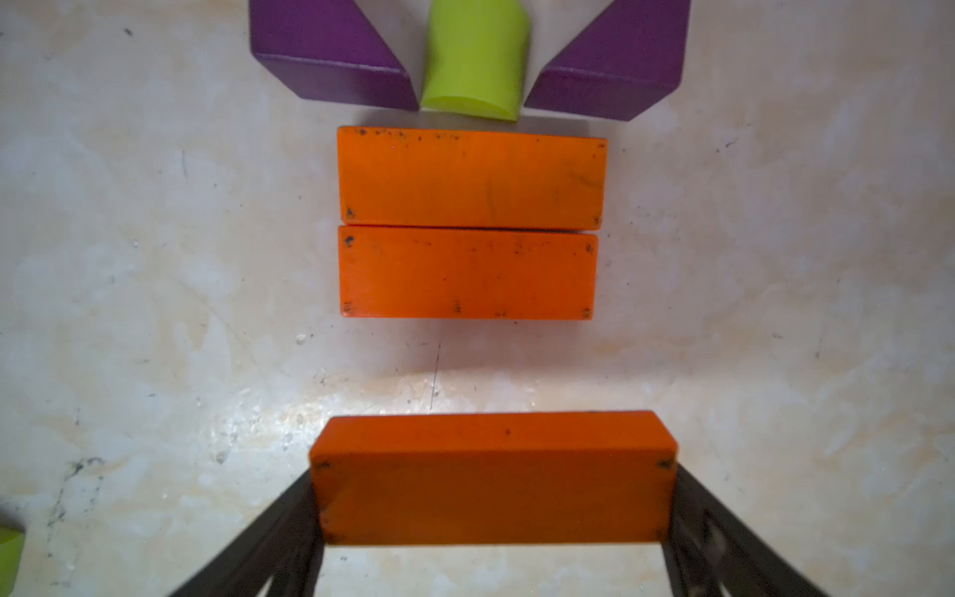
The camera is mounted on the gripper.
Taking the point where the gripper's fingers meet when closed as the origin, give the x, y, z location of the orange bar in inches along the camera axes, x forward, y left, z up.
(-0.5, -0.1, 0.3)
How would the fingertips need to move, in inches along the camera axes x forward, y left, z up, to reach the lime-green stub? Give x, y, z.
(0.5, 0.1, 4.8)
